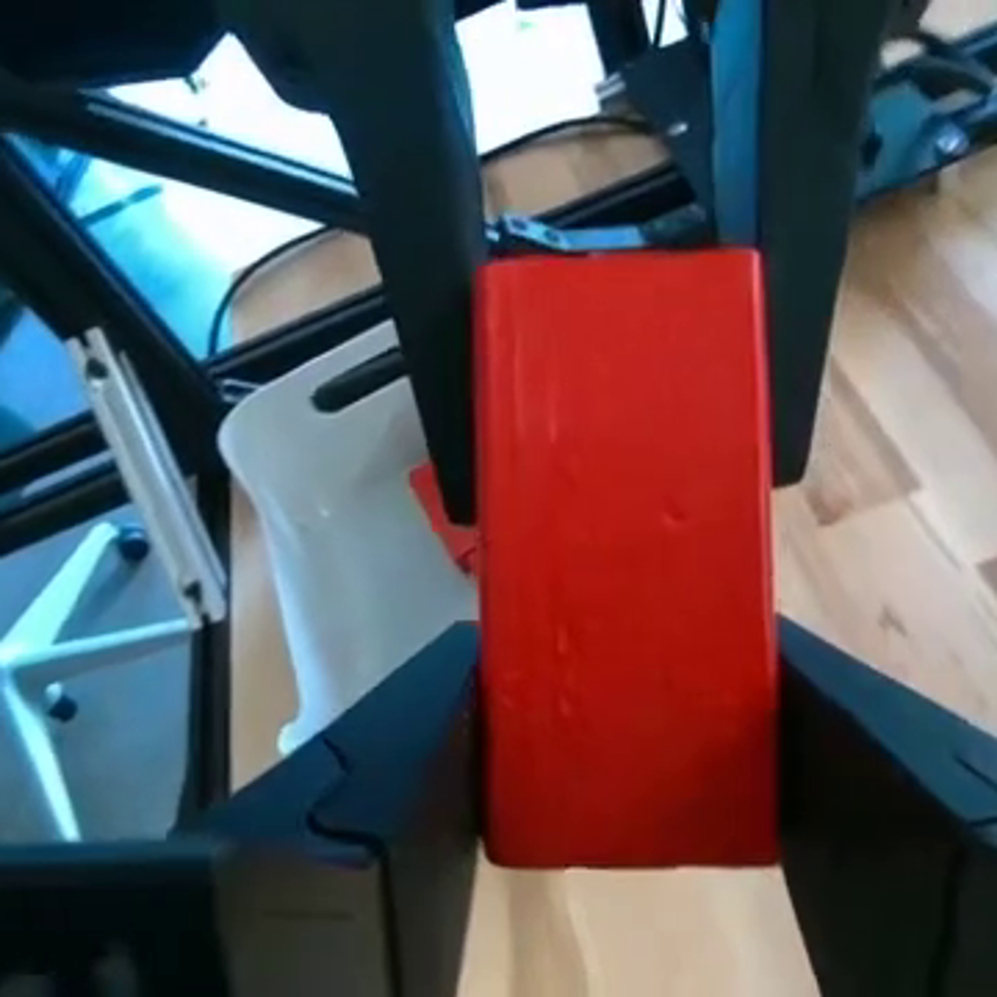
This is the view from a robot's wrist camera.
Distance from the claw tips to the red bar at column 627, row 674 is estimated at 21 millimetres.
